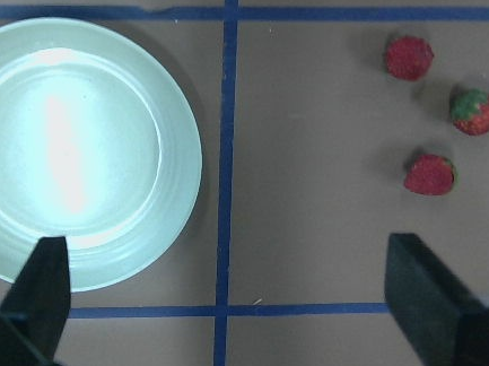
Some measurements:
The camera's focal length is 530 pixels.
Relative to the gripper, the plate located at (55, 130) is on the left.
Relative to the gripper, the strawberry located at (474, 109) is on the right.
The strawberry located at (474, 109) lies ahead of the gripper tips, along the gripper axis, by 21.7 centimetres.
